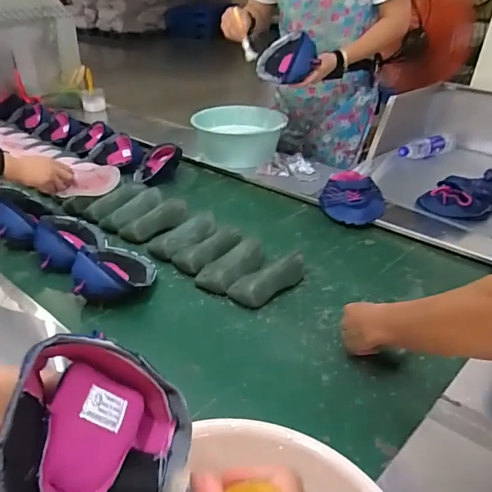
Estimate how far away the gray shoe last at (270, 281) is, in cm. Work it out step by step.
Edges: (227, 297), (303, 260)
Actual size ≈ 17.4 cm
Size in the image = √((303 - 227)² + (297 - 260)²) = 85 px
Focal length ≈ 450 px
Distance from the camera = focal length · actual size / size in the image = 450 · 17.4 / 85 = 92.1 cm
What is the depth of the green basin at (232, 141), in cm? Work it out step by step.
Edges: (190, 123), (287, 123)
Actual size ≈ 33.6 cm
Size in the image = 287 - 190 = 97 px
Distance from the camera = focal length · actual size / size in the image = 450 · 33.6 / 97 = 155.9 cm
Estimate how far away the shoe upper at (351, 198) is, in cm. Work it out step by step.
Edges: (318, 199), (384, 199)
Actual size ≈ 17.7 cm
Size in the image = 384 - 318 = 66 px
Distance from the camera = focal length · actual size / size in the image = 450 · 17.7 / 66 = 120.7 cm
